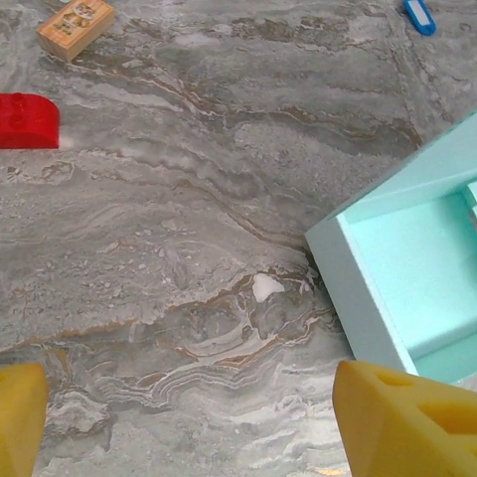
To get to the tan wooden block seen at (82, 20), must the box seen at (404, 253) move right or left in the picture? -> left
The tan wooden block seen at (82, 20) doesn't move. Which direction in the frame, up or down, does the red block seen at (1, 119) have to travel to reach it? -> up
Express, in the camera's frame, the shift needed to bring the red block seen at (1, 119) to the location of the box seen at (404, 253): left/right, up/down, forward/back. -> right by 28.0 centimeters, then down by 8.9 centimeters, then forward by 2.9 centimeters
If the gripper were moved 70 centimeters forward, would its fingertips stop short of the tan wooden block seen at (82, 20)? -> nope
